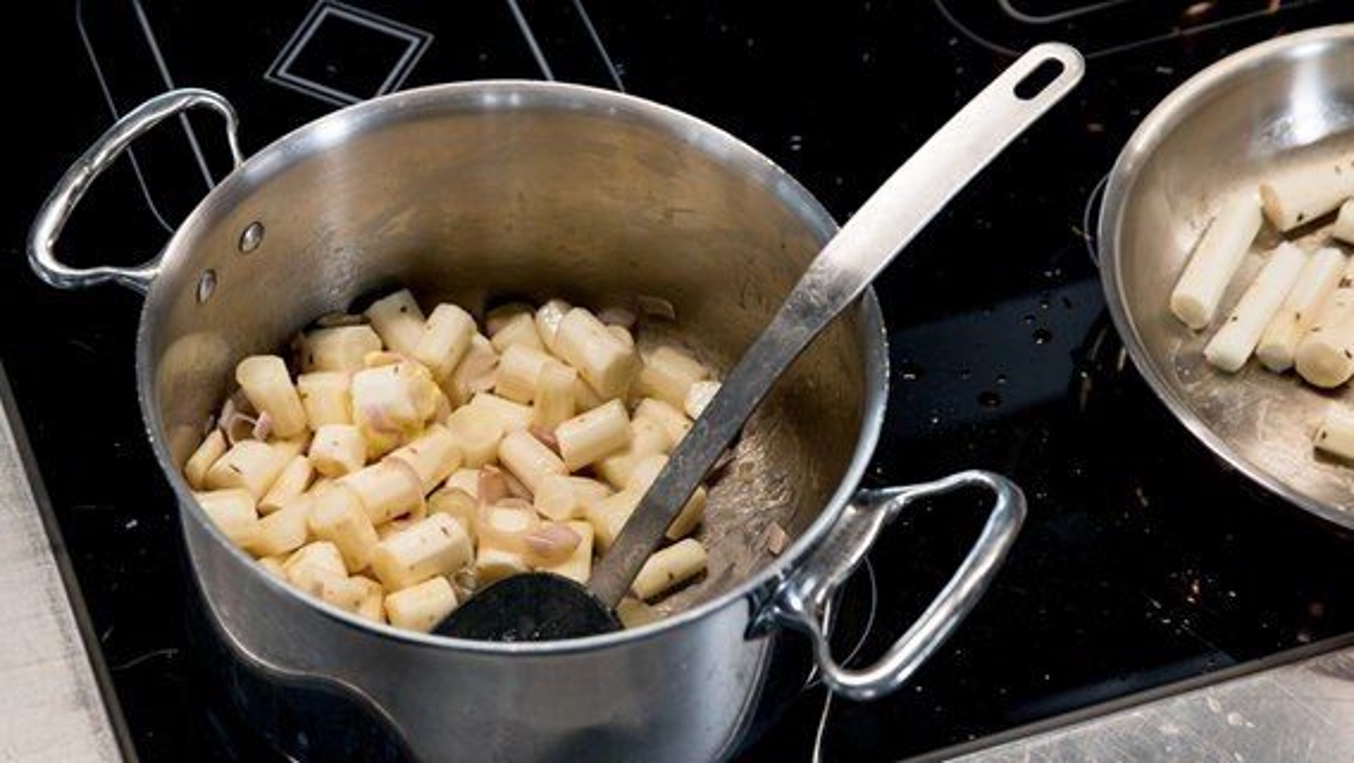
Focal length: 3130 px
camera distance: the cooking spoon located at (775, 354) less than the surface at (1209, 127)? yep
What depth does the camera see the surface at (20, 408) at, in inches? 43.1 in
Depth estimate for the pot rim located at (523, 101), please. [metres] 1.059 m
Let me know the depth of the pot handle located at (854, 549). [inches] 37.9 in
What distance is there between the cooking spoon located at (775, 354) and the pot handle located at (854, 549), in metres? 0.077 m
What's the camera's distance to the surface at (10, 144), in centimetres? 118.6 cm
